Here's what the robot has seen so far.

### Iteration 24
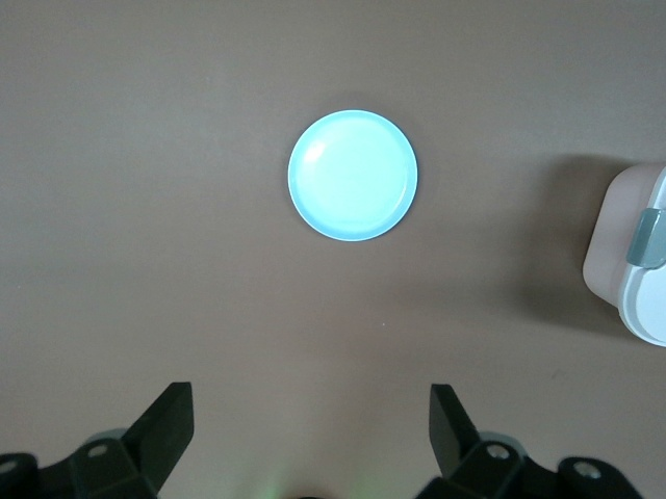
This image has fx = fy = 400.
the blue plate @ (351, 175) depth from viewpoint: 58.6 cm
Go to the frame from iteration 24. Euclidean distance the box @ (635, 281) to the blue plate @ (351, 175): 37.3 cm

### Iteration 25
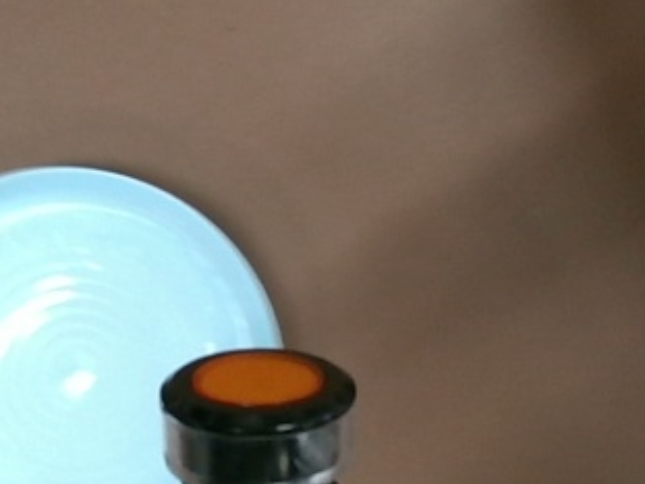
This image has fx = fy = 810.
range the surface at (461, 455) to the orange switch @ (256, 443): 28.1 cm
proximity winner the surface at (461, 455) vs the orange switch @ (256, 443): the orange switch @ (256, 443)

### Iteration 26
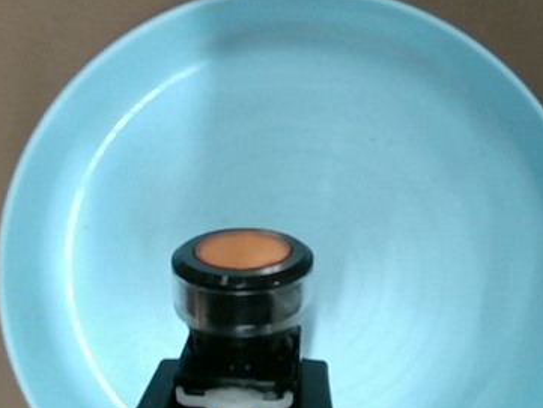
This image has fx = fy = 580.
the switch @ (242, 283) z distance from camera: 12.6 cm
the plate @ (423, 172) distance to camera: 18.6 cm
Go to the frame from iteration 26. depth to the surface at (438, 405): 19.8 cm
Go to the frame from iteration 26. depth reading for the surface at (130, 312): 19.6 cm
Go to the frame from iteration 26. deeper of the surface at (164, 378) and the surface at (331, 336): the surface at (331, 336)
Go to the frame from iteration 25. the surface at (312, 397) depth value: 13.2 cm
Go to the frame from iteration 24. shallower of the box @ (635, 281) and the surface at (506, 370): the box @ (635, 281)
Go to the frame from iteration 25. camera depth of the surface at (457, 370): 38.2 cm
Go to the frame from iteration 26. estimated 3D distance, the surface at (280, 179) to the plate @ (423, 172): 4.6 cm
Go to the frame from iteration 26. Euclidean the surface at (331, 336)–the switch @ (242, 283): 7.8 cm
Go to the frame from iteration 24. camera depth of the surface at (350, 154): 58.0 cm
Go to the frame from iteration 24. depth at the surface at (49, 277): 64.8 cm
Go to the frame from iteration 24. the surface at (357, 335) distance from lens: 64.1 cm
